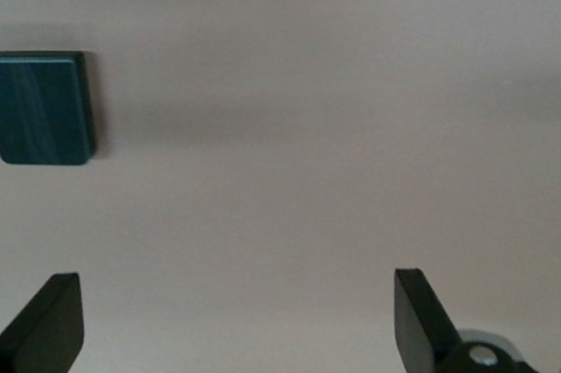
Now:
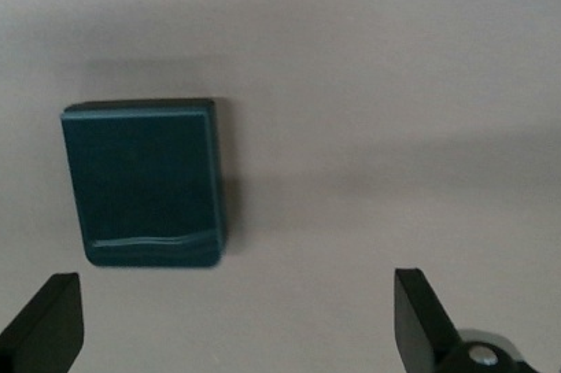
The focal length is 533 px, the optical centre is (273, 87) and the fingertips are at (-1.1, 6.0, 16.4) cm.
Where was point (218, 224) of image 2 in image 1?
[85, 136]
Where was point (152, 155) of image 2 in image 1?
[40, 89]
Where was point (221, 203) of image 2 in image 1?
[89, 123]
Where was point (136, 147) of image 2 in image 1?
[33, 84]
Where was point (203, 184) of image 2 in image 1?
[73, 110]
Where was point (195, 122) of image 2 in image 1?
[66, 68]
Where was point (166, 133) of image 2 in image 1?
[48, 74]
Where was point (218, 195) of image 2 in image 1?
[86, 118]
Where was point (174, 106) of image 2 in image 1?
[54, 55]
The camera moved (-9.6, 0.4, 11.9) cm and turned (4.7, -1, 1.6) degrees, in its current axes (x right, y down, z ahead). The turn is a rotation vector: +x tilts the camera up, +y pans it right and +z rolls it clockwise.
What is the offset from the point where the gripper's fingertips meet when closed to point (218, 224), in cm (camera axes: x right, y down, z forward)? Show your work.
In image 1: (85, 136)
Lens distortion: small
Corrected for the turn = (85, 136) rotated by (-4.7, 1, -1.6) degrees = (95, 185)
Disparity in x = 95 − 218 = -123 px
Pixels from centre = 95 − 273 = -178 px
Depth = (focal length × move right − pixels from centre × move ahead) / disparity = (533 × (-9.6) − (-178) × 11.9) / (-123) = (-5116.8 − (-2118.2)) / (-123) = -2998.6 / (-123) = 24.4 cm
Right of the camera = (x − centre x) × depth / focal length = (218 − 273) × 24.4 / 533 = -2.5 cm
Down from the camera = (y − centre y) × depth / focal length = (224 − 87) × 24.4 / 533 = 6.3 cm
From the fingertips = (right, down, depth) − fingertips = (-2.5, 6.3, 24.4) − (-1.1, 6.0, 16.4) = (-1.4, 0.3, 8.0) cm
Between the fingers? no
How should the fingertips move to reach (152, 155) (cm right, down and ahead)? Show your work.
In image 1: (40, 89)
Lens distortion: small
Corrected for the turn = (40, 89) rotated by (-4.7, 1, -1.6) degrees = (51, 139)
Disparity in x = 51 − 152 = -101 px
Pixels from centre = 51 − 273 = -222 px
Depth = (focal length × move right − pixels from centre × move ahead) / disparity = (533 × (-9.6) − (-222) × 11.9) / (-101) = (-5116.8 − (-2641.8)) / (-101) = -2475 / (-101) = 24.5 cm
Right of the camera = (x − centre x) × depth / focal length = (152 − 273) × 24.5 / 533 = -5.6 cm
Down from the camera = (y − centre y) × depth / focal length = (155 − 87) × 24.5 / 533 = 3.1 cm
From the fingertips = (right, down, depth) − fingertips = (-5.6, 3.1, 24.5) − (-1.1, 6.0, 16.4) = (-4.5, -2.9, 8.1) cm
Between the fingers? no
